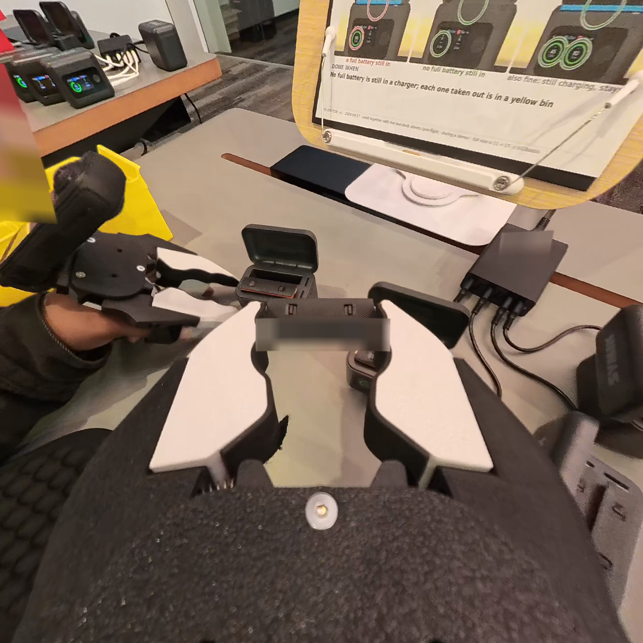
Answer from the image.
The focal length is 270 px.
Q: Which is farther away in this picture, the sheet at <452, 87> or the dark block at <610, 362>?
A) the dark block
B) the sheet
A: B)
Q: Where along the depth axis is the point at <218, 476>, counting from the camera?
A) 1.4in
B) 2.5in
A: B)
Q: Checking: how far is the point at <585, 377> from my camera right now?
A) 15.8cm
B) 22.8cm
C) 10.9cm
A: B)
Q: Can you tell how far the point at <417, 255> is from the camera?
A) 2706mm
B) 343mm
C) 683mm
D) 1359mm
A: B)
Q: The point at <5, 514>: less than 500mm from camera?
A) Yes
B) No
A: A)
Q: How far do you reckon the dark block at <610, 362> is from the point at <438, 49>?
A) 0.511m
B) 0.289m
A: B)
